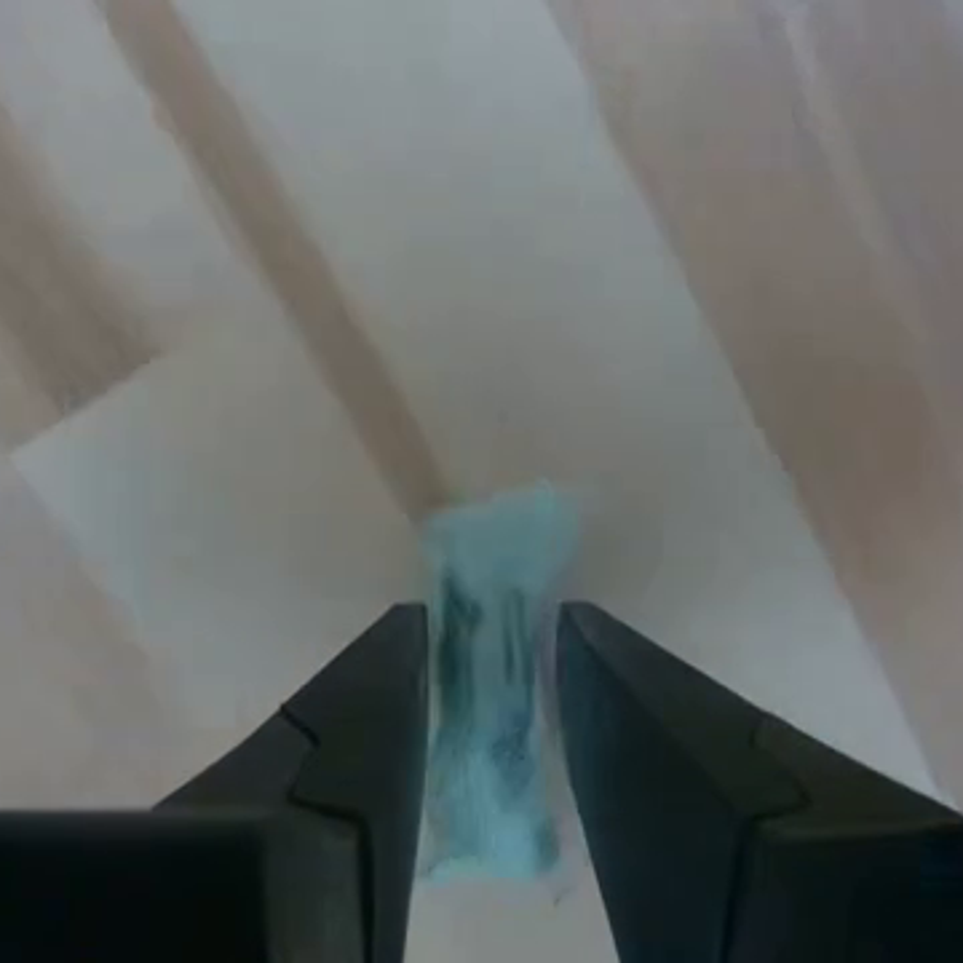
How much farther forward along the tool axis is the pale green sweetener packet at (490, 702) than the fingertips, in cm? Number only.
0.7
